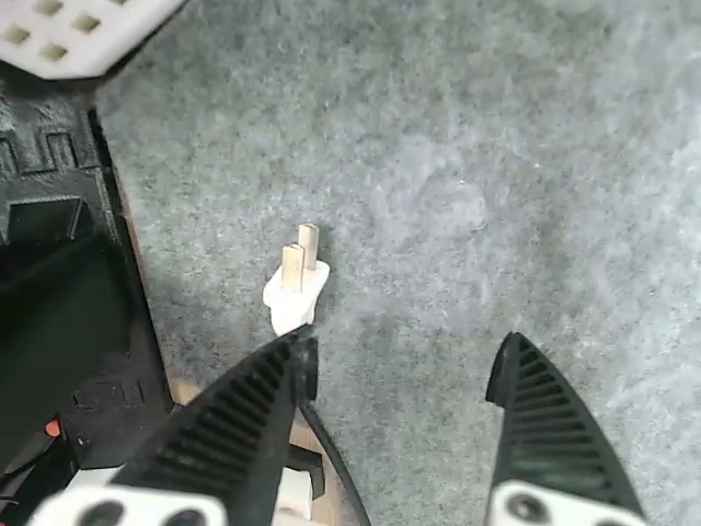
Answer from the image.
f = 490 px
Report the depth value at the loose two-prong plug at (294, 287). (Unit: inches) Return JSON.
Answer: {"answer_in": 6.0}
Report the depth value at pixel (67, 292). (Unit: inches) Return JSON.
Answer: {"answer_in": 5.3}
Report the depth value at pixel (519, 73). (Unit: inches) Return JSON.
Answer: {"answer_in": 5.6}
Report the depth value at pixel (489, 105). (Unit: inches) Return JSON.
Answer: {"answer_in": 5.7}
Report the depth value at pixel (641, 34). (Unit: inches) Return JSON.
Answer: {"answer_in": 5.5}
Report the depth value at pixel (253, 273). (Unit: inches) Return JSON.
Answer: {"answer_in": 6.3}
